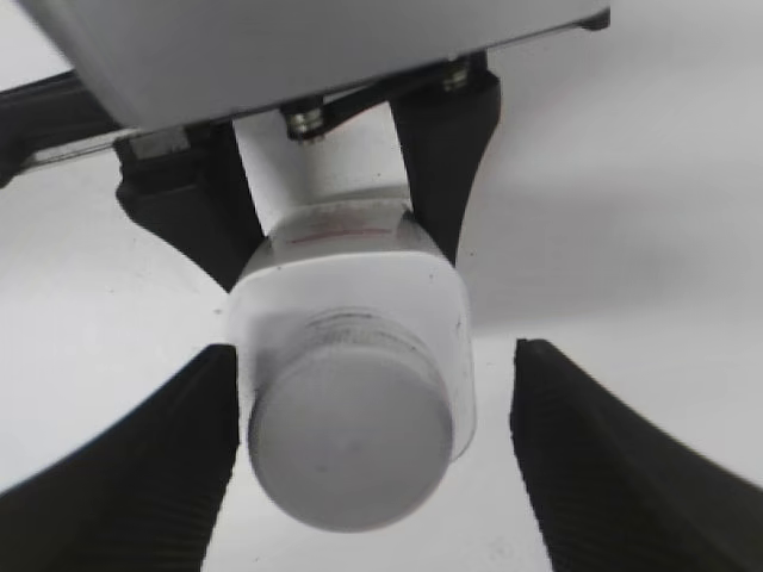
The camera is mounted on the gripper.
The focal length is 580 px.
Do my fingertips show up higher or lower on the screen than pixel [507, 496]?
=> higher
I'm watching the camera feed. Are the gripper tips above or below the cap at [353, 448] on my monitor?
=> above
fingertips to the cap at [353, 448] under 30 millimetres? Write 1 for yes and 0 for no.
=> 1
